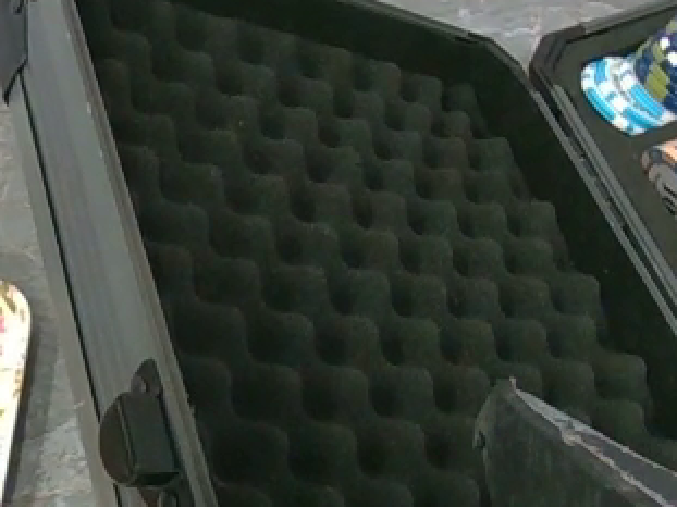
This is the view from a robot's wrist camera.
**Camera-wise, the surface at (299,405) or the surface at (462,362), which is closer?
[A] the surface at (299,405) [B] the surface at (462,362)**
A

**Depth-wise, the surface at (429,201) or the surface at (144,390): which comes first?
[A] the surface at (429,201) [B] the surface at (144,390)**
B

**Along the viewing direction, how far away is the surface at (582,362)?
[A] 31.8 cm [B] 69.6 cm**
A

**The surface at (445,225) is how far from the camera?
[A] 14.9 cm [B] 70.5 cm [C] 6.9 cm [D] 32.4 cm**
D

